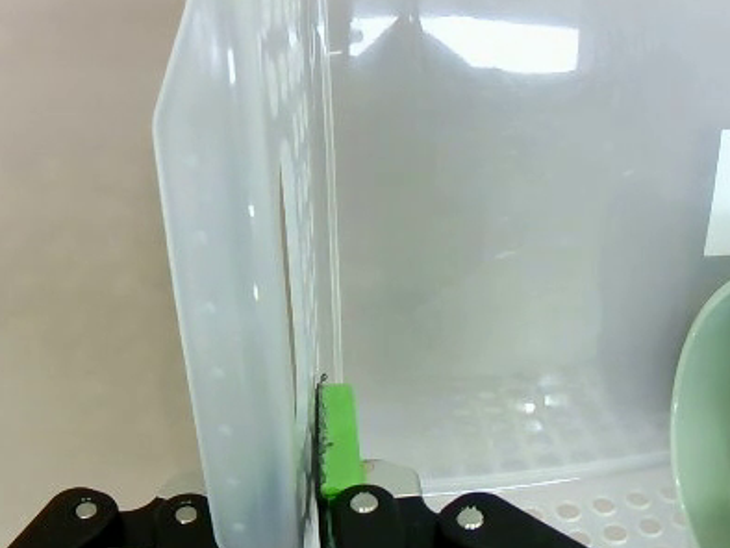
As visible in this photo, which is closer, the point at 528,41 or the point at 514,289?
the point at 528,41

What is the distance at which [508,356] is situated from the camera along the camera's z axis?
7.55 inches

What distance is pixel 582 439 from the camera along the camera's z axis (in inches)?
8.15

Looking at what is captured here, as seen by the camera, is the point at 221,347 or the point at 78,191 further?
the point at 78,191

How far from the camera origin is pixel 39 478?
0.212m

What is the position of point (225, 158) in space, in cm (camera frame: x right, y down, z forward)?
(-1.6, -1.4, 7.7)

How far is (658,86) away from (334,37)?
87mm

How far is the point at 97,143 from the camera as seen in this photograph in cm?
16.4

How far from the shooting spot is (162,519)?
9.6 centimetres

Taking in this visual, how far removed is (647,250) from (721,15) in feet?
0.227

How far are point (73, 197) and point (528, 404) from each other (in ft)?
0.479

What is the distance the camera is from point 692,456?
19.2cm

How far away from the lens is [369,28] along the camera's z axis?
154 mm

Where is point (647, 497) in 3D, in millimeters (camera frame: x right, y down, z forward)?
(100, 78, 213)

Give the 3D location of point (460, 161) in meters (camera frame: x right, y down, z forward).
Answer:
(0.025, -0.028, 0.168)

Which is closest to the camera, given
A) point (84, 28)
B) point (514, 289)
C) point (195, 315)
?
point (195, 315)

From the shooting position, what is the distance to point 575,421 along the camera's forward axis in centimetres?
20.4

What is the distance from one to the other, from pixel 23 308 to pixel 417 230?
0.119 meters

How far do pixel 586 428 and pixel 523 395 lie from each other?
0.091ft

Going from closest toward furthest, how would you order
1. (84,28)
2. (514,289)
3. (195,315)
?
(195,315) → (84,28) → (514,289)

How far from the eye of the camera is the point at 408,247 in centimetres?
17.8

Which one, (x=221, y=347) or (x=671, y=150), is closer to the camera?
(x=221, y=347)

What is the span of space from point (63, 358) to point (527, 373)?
5.52 inches
